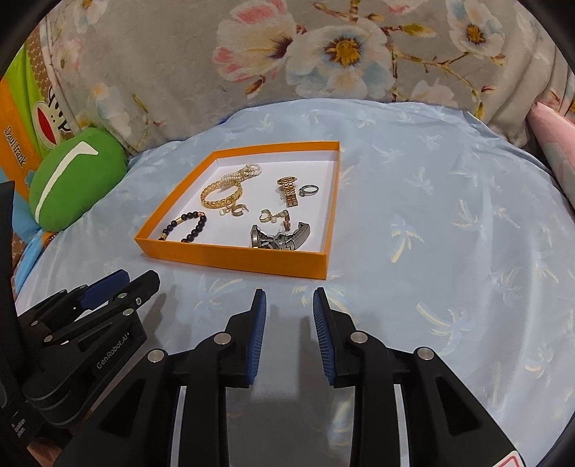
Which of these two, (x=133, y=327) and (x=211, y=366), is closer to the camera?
(x=211, y=366)

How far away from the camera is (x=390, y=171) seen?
0.853ft

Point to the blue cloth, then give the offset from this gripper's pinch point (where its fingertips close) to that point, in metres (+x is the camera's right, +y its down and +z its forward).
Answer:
(449, 216), offset (0.170, -0.064, 0.061)

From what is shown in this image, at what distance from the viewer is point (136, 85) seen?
0.332m

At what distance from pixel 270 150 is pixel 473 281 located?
30.7 cm

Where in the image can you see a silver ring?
(309, 189)

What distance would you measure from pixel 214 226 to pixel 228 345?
0.624 feet

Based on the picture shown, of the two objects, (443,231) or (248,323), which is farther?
(443,231)

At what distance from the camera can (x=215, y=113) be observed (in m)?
0.438

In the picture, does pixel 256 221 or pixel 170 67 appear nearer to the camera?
pixel 256 221

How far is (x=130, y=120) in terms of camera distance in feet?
1.347

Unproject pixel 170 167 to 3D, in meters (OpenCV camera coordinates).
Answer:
(-0.231, -0.144, 0.375)

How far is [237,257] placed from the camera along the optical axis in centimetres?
17.5

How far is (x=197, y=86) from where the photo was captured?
0.372 meters

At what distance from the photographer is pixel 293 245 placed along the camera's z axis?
0.640 feet

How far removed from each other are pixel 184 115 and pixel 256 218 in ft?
1.295

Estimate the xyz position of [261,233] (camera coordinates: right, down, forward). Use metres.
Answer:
(-0.025, -0.008, 0.198)

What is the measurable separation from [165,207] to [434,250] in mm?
305

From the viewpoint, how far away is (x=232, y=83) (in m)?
0.376
